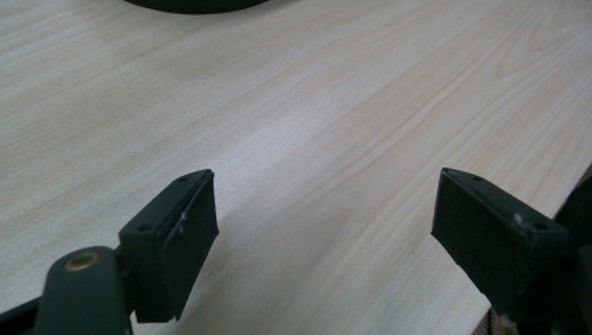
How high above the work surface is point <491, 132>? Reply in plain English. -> Relative to the work surface, the height of point <491, 132> is 0.000 m.
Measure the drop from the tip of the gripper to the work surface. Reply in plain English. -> The fingertips are 0.024 m off the work surface.
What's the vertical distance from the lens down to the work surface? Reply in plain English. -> The lens's height over the work surface is 0.129 m.
